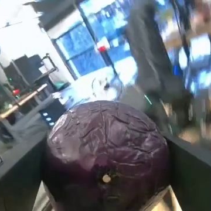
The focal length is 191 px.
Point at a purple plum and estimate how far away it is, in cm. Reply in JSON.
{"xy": [106, 153], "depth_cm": 7.8}
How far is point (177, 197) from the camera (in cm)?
8.7
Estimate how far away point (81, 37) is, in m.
4.087
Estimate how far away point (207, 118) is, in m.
0.586
